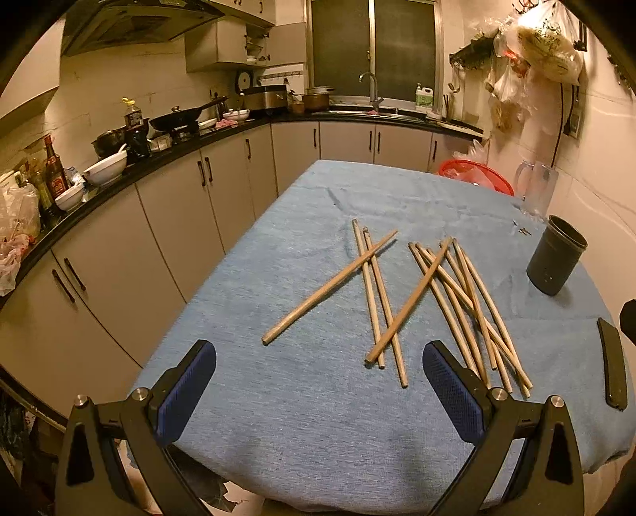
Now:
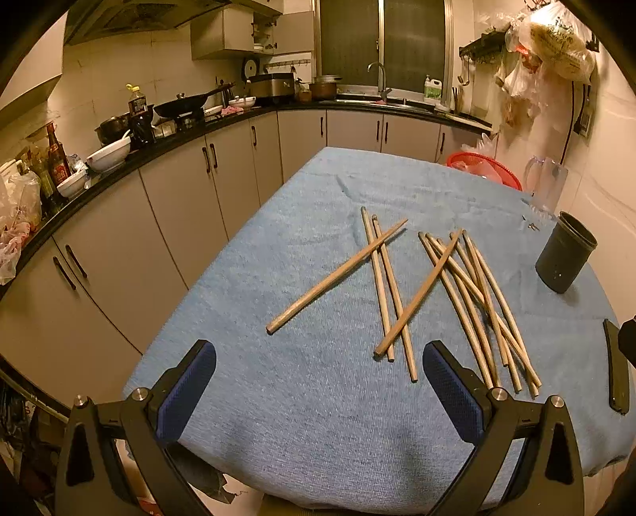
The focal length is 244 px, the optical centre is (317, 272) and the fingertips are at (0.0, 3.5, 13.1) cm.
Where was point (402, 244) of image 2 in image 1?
[392, 255]
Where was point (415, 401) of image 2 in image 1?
[405, 406]
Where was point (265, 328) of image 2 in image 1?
[260, 339]
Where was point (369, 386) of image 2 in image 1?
[360, 391]
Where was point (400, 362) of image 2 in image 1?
[390, 368]
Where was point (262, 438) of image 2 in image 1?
[259, 442]
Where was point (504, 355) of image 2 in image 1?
[493, 359]
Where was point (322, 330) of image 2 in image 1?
[314, 340]
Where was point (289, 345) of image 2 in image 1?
[283, 355]
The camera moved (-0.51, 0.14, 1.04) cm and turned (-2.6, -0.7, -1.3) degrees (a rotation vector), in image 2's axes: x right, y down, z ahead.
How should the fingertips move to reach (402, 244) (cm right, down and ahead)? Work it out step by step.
Match in image 1: (392, 255)
Lens distortion: small
With the camera's turn undone = (392, 255) rotated by (2.6, 0.7, 1.3) degrees = (396, 246)
Shift in x = 396 - 402 = -6 px, too small to triangulate
Depth by eye: about 29.8 cm
Right of the camera: about 10.9 cm
Down from the camera: about -3.5 cm
From the fingertips = (right, down, depth) - fingertips = (10.9, -3.5, 29.8) - (0.0, 3.5, 13.1) = (10.9, -7.0, 16.7) cm
If I closed now, would that point be between the fingertips? no
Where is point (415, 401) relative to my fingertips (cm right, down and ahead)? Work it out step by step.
Match in image 1: (405, 406)
Lens distortion: too large to triangulate
Depth by eye: about 15.7 cm
Right of the camera: about 7.5 cm
Down from the camera: about 9.9 cm
From the fingertips = (right, down, depth) - fingertips = (7.5, 9.9, 15.7) - (0.0, 3.5, 13.1) = (7.5, 6.4, 2.6) cm
If I closed now, would that point be between the fingertips? no
